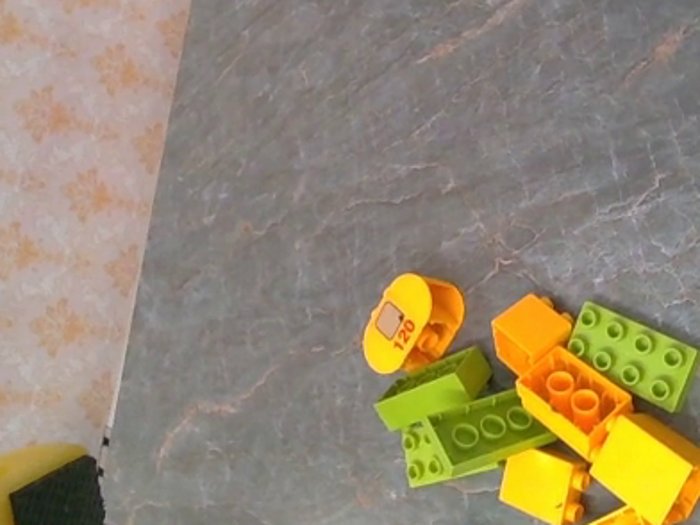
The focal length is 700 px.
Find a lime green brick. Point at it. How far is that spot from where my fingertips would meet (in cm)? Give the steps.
Where the fingertips would meet: pixel (445, 476), depth ~ 9.3 cm
Lime green brick: pixel (461, 441), depth ~ 34.8 cm
Ahead = object depth - fingertip depth = 34.8 - 9.3 = 25.5 cm
Right of the fingertips ~ 0.9 cm
Down from the fingertips ~ 7.9 cm
Straight-line distance = sqrt(ahead**2 + right**2 + down**2) = sqrt(25.5**2 + 0.9**2 + 7.9**2) = 26.7 cm
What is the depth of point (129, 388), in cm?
66.6
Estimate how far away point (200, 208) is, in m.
0.65
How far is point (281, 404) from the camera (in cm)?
51.5
